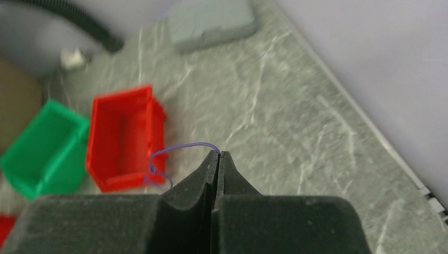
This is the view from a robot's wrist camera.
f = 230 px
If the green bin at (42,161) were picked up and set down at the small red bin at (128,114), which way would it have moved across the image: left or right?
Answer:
Right.
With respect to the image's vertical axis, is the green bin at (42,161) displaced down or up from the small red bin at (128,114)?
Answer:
Down.
